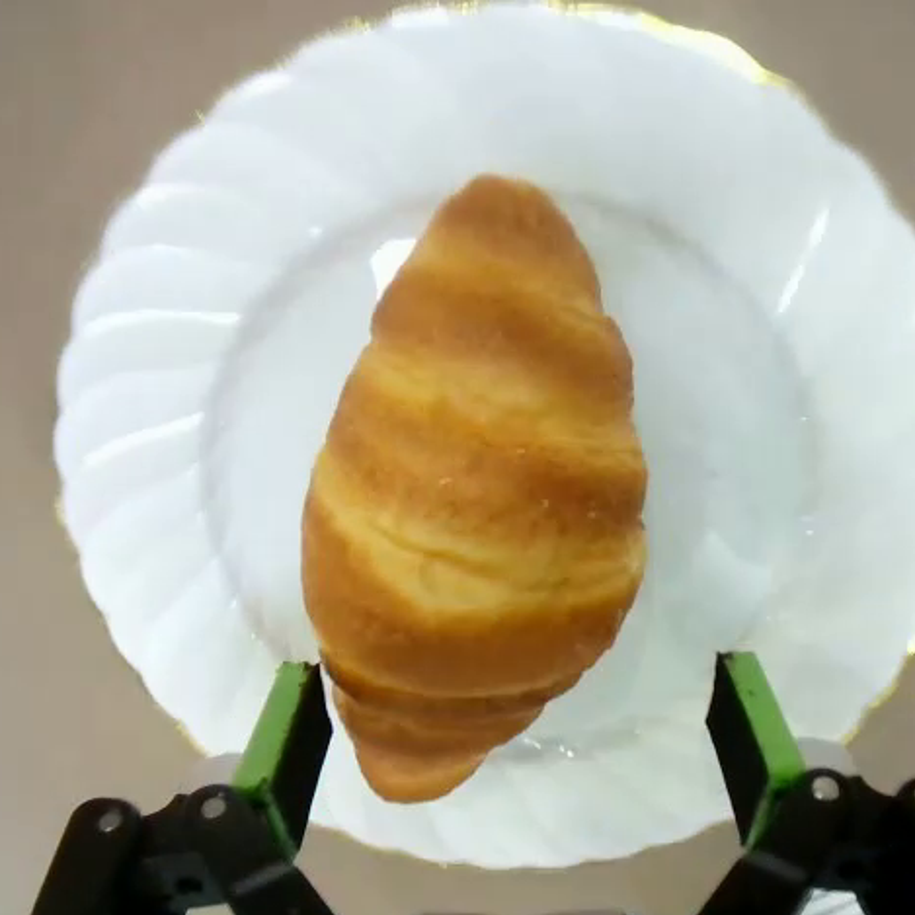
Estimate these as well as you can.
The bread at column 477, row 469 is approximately 6 cm in width.
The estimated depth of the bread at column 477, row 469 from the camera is 12 cm.
